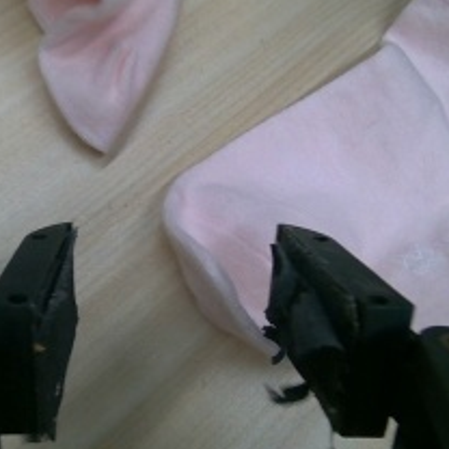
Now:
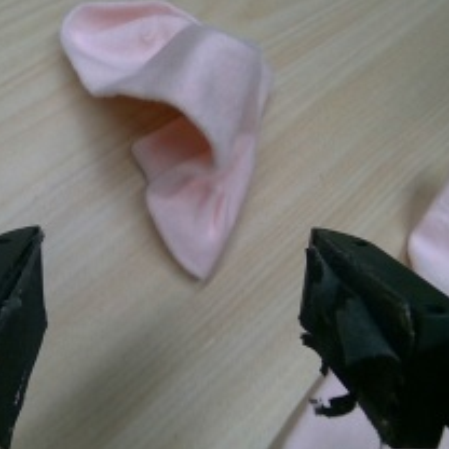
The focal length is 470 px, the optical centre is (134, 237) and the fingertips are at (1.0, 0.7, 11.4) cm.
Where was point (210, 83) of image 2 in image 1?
out of view
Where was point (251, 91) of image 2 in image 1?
out of view
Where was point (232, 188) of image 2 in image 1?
[143, 43]
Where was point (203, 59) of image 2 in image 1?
out of view
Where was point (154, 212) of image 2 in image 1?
[46, 74]
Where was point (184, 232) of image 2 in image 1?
[79, 94]
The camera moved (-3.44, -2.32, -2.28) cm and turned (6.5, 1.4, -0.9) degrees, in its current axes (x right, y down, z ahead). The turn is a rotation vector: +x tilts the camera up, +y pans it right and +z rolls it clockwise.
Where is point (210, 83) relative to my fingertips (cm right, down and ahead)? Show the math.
Same point in image 1: out of view, so can't triangulate
Depth by eye ≈ 13.7 cm
Right of the camera = (x - centre x) × depth / focal length = (210 - 134) × 13.7 / 470 = 2.2 cm
Down from the camera = (y - centre y) × depth / focal length = (83 - 237) × 13.7 / 470 = -4.5 cm
From the fingertips = (right, down, depth) - fingertips = (2.2, -4.5, 13.7) - (1.0, 0.7, 11.4) = (1.2, -5.2, 2.3) cm
Between the fingers? no
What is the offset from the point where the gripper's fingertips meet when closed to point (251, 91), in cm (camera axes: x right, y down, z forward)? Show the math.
Same point in image 1: out of view, so can't triangulate
Depth by eye ≈ 15.9 cm
Right of the camera = (x - centre x) × depth / focal length = (251 - 134) × 15.9 / 470 = 4.0 cm
Down from the camera = (y - centre y) × depth / focal length = (91 - 237) × 15.9 / 470 = -4.9 cm
From the fingertips = (right, down, depth) - fingertips = (4.0, -4.9, 15.9) - (1.0, 0.7, 11.4) = (3.0, -5.6, 4.5) cm
Between the fingers? no
